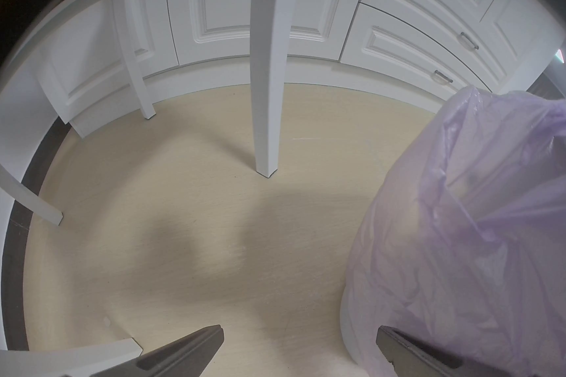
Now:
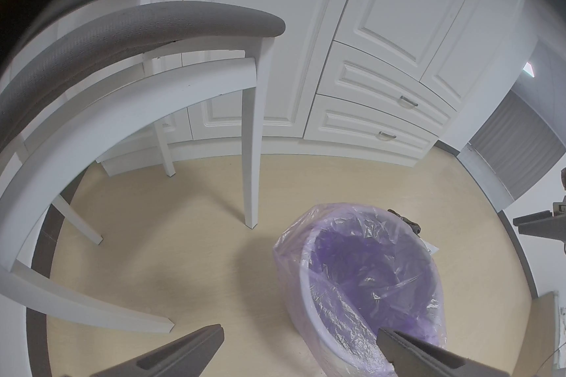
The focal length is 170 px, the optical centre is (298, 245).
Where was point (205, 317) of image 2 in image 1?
hidden
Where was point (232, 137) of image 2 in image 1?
[237, 56]
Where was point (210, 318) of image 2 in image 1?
hidden
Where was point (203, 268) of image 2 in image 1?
[182, 250]
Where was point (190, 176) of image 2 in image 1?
[175, 114]
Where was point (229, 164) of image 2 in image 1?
[231, 94]
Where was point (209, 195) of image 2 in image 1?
[199, 132]
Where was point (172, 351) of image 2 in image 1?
on the gripper
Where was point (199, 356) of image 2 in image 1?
on the gripper
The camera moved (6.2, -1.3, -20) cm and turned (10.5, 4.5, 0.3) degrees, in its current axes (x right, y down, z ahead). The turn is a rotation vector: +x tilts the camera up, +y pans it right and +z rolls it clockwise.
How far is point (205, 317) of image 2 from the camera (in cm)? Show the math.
In image 1: hidden, so can't triangulate
Estimated depth ≈ 33.8 cm
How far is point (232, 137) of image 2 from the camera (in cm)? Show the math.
In image 1: (237, 56)
Lens distortion: too large to triangulate
Estimated depth ≈ 51.7 cm
